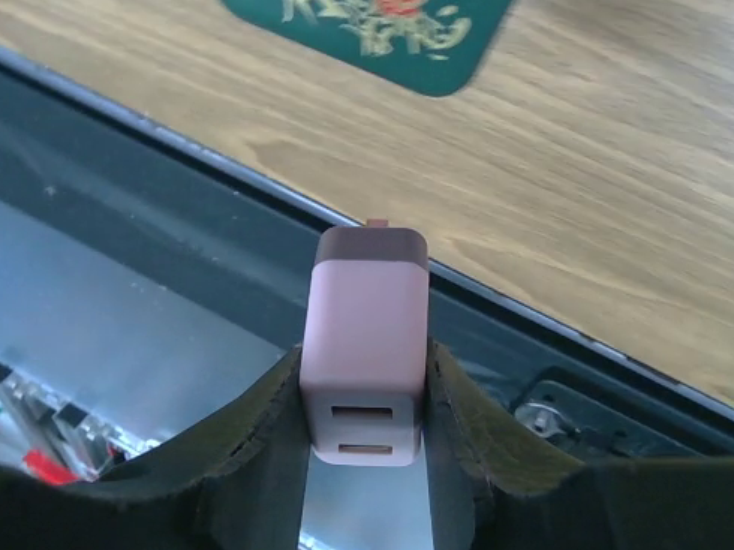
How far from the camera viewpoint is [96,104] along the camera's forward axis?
320 millimetres

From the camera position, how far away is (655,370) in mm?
269

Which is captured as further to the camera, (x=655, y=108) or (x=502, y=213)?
(x=502, y=213)

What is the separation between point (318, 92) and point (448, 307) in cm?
12.3

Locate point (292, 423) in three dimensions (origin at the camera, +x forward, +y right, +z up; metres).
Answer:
(0.124, -0.015, -0.031)

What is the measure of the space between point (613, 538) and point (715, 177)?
192 mm

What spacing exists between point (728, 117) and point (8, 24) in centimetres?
33.1

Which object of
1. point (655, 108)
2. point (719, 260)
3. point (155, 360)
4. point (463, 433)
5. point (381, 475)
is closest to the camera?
point (463, 433)

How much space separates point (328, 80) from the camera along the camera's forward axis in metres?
0.24

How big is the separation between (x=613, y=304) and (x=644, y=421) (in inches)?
3.48

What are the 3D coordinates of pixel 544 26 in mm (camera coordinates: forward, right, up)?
(185, 56, 79)

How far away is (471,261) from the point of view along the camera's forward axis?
0.899 ft

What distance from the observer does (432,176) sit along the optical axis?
0.25 m

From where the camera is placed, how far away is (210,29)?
24.8 cm

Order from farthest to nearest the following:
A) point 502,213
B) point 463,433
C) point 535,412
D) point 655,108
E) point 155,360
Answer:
point 155,360 → point 535,412 → point 502,213 → point 655,108 → point 463,433

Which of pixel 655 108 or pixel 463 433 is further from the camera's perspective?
pixel 655 108

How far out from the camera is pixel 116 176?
351 millimetres

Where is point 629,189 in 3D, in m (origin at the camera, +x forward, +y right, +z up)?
(0.210, 0.095, 0.031)

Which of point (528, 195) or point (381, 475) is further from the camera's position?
point (381, 475)

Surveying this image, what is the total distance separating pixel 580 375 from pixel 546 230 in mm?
100

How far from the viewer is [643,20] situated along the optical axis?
170 millimetres

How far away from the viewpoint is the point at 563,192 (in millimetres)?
224

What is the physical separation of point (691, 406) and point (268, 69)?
0.25 metres
